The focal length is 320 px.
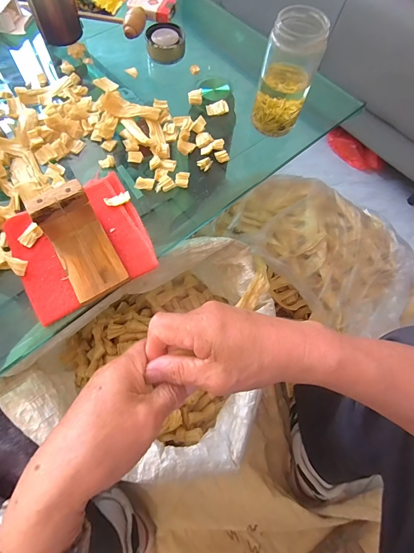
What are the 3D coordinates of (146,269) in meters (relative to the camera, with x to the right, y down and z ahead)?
(-0.075, -0.012, 0.381)

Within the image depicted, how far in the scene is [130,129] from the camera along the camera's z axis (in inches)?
17.62

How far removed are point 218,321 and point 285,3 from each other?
938mm

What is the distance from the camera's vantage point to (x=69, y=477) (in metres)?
0.209

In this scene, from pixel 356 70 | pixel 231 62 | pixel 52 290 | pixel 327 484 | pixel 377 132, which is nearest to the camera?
pixel 52 290

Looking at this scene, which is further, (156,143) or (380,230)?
(380,230)

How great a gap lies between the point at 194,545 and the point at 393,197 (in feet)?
3.314

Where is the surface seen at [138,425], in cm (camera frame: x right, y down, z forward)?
(-4.9, 10.3, 24.0)

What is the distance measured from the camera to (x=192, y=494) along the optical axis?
0.643 metres

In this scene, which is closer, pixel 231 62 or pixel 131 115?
pixel 131 115

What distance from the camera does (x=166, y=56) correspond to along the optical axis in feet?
1.650

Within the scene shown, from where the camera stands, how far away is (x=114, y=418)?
23.2 cm

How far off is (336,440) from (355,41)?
828 millimetres

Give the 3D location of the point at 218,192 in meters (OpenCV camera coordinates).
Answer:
(0.025, -0.196, 0.696)

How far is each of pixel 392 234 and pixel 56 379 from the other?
770mm

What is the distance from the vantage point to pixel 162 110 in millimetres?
459

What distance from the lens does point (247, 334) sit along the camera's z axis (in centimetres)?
26.0

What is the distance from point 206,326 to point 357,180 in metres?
0.958

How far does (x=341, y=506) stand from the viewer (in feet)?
2.133

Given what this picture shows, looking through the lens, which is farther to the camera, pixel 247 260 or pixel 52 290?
pixel 247 260

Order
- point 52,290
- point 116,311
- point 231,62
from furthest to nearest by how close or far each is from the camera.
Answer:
point 231,62, point 116,311, point 52,290

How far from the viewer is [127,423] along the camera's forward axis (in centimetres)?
23.6

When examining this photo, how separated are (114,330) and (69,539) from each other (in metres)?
0.280
